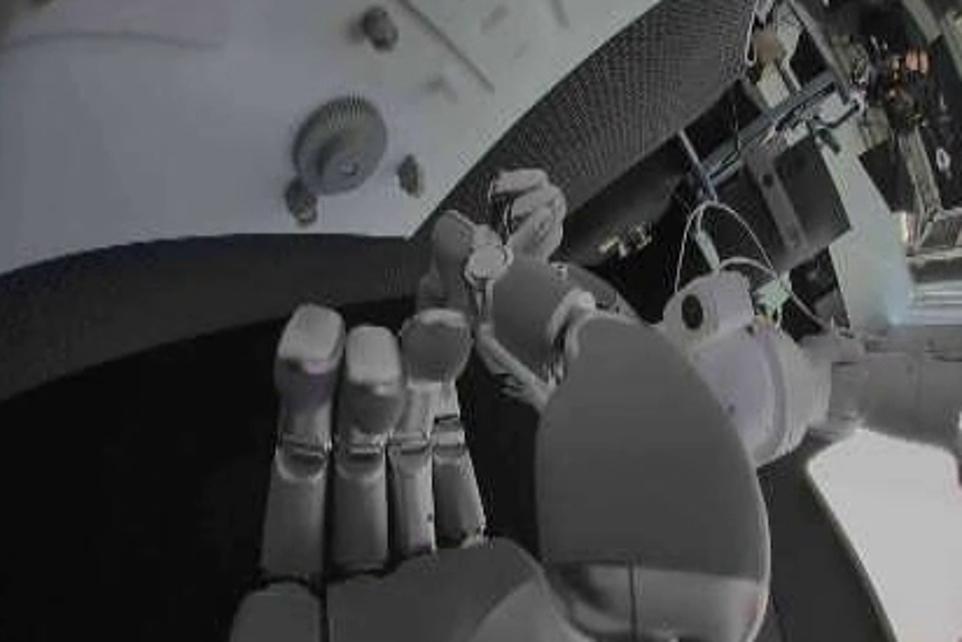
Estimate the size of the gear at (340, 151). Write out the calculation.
Physical size: about 4.7 cm
Edge pixels: (328, 103), (350, 189)
Apparent size = sqrt((350 - 328)^2 + (189 - 103)^2) = 89 px
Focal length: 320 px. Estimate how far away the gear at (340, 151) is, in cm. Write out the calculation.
Depth = focal length * physical size / apparent size = 320 * 4.7 / 89 = 16.9 cm
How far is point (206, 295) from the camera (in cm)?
19.8
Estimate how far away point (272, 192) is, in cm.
16.6
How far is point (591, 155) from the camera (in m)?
0.41
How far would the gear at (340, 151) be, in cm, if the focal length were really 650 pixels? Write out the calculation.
Depth = focal length * physical size / apparent size = 650 * 4.7 / 89 = 34.3 cm
